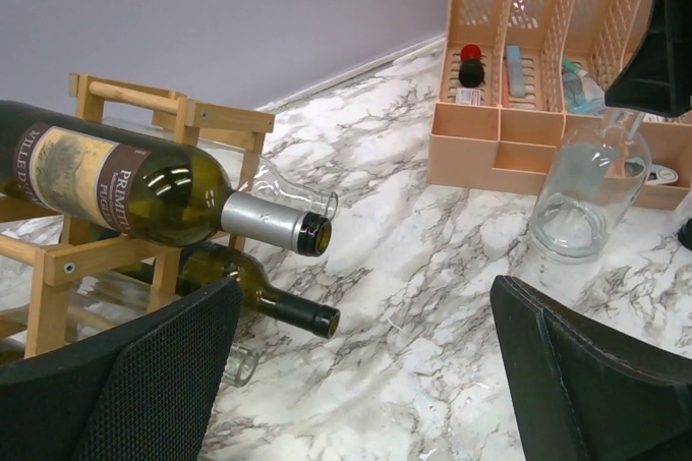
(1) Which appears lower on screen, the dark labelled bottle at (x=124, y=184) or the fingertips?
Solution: the fingertips
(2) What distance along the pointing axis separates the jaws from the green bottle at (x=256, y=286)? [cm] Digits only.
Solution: 14.7
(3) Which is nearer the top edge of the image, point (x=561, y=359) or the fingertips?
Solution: the fingertips
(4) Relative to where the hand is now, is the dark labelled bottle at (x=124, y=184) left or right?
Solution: left
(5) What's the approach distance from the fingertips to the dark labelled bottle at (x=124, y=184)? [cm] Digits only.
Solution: 12.3
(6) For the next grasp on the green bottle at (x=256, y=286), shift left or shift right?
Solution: left
